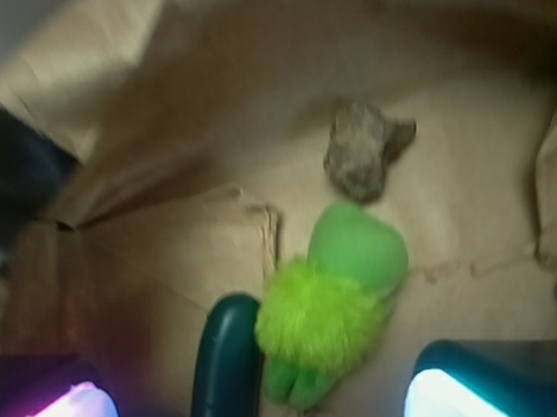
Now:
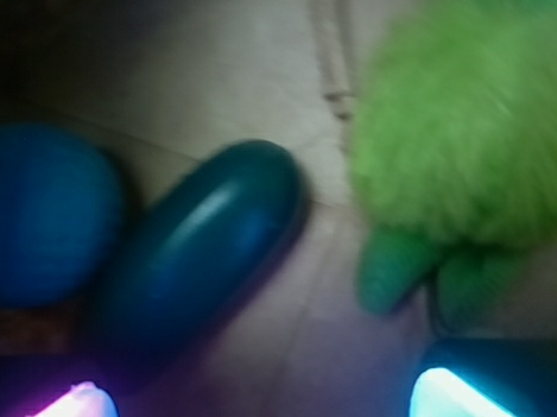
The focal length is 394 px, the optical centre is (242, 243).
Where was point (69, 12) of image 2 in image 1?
[133, 203]
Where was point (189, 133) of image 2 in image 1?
[191, 287]
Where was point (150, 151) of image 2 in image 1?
[167, 291]
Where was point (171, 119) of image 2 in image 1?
[182, 277]
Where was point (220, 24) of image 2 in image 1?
[216, 234]
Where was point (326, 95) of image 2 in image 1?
[264, 284]
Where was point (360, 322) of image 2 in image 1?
[266, 405]
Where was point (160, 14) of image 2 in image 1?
[186, 220]
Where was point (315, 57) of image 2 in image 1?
[262, 263]
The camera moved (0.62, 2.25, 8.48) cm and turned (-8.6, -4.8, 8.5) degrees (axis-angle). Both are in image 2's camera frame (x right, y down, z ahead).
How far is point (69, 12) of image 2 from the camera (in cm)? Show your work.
Match in image 1: (133, 203)
Lens distortion: too large to triangulate
Depth ≈ 10.3 cm
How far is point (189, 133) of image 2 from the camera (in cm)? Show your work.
Match in image 1: (191, 287)
Lens distortion: small
With the camera's turn undone = (191, 287) rotated by (8.6, 4.8, -8.5) degrees = (227, 232)
Disparity in y = 232 - 133 = 99 px
Pixels from centre = 232 - 243 = -11 px
Depth = (focal length × move down - pixels from centre × move ahead) / disparity = (394 × 2.25 - (-11) × 8.48) / 99 = (886.5 - (-93.28)) / 99 = 979.78 / 99 = 9.9 cm
